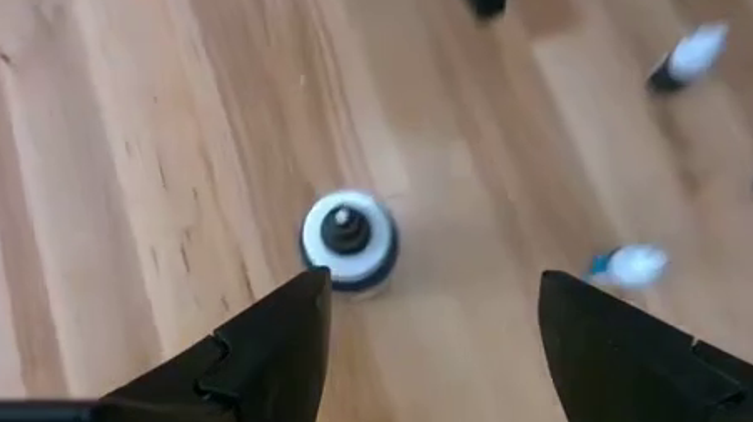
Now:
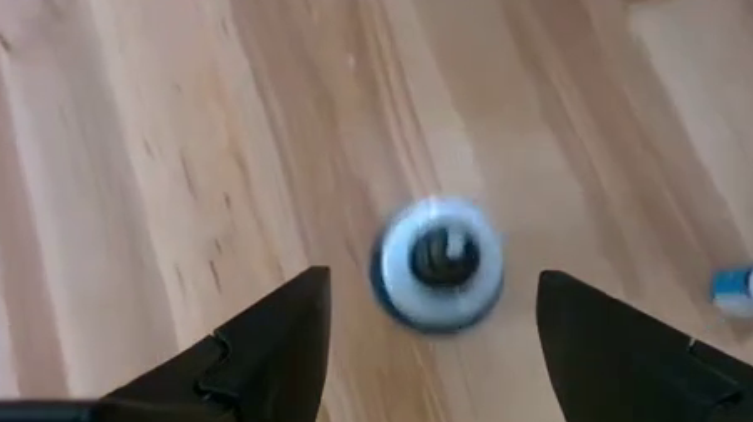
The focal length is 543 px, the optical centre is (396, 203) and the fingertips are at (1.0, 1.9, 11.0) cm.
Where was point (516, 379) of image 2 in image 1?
[430, 341]
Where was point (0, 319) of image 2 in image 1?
[3, 299]
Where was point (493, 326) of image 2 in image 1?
[411, 296]
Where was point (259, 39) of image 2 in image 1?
[224, 58]
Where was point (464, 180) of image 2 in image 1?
[393, 179]
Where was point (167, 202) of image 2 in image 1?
[144, 195]
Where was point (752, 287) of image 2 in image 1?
[613, 264]
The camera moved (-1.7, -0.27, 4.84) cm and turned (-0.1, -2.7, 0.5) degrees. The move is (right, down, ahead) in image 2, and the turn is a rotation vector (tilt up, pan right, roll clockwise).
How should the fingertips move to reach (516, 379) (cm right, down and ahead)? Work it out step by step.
In image 1: (430, 341)
Lens distortion: small
Without the rotation = (430, 341) rotated by (0.1, 2.7, -0.5) degrees = (457, 340)
Disparity in x = 457 - 516 = -59 px
Pixels from centre = 457 - 396 = 61 px
Depth = (focal length * move right - pixels from centre * move ahead) / disparity = (543 * (-1.7) - 61 * 4.84) / (-59) = (-923.1 - 295.24) / (-59) = -1218.34 / (-59) = 20.6 cm
Right of the camera = (x - centre x) * depth / focal length = (516 - 396) * 20.6 / 543 = 4.6 cm
Down from the camera = (y - centre y) * depth / focal length = (379 - 203) * 20.6 / 543 = 6.7 cm
Offset = (right, down, depth) - fingertips = (4.6, 6.7, 20.6) - (1.0, 1.9, 11.0) = (3.6, 4.8, 9.6) cm
Between the fingers? no
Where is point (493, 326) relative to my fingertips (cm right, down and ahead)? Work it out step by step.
In image 1: (411, 296)
Lens distortion: small
Without the rotation = (411, 296) rotated by (0.1, 2.7, -0.5) degrees = (437, 295)
Disparity in x = 437 - 493 = -56 px
Pixels from centre = 437 - 396 = 41 px
Depth = (focal length * move right - pixels from centre * move ahead) / disparity = (543 * (-1.7) - 41 * 4.84) / (-56) = (-923.1 - 198.44) / (-56) = -1121.54 / (-56) = 20.0 cm
Right of the camera = (x - centre x) * depth / focal length = (493 - 396) * 20.0 / 543 = 3.6 cm
Down from the camera = (y - centre y) * depth / focal length = (326 - 203) * 20.0 / 543 = 4.5 cm
Offset = (right, down, depth) - fingertips = (3.6, 4.5, 20.0) - (1.0, 1.9, 11.0) = (2.6, 2.6, 9.0) cm
Between the fingers? no
